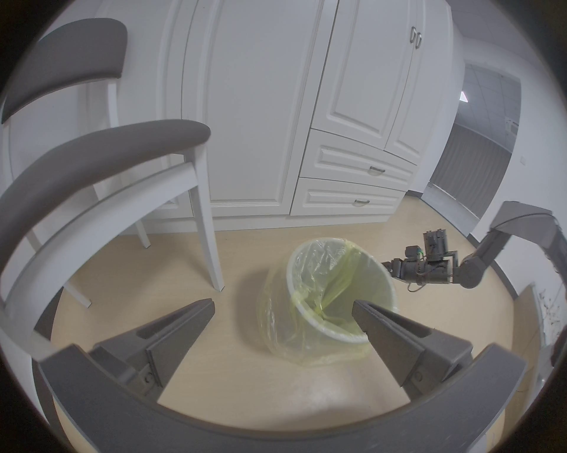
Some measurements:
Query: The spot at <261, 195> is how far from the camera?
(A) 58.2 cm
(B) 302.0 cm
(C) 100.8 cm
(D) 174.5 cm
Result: A
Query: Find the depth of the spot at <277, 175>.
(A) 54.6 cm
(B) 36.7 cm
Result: A
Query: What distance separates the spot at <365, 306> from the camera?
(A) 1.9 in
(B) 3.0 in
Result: B
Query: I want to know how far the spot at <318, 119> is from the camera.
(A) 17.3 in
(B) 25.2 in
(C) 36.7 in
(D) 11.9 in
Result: A
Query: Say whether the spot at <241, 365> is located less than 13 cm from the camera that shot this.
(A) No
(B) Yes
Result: A
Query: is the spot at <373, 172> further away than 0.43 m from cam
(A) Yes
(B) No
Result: A
